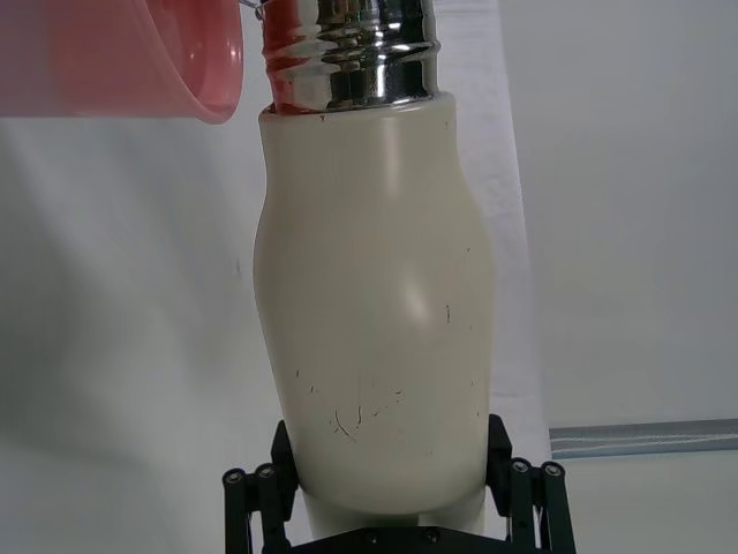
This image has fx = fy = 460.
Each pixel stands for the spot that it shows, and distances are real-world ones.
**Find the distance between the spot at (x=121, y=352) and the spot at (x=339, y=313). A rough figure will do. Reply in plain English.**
About 140 millimeters apart.

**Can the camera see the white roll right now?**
No.

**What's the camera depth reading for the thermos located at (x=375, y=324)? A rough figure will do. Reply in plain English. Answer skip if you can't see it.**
It's 114 millimeters away.

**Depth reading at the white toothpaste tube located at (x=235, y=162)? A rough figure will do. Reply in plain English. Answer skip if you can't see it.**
skip

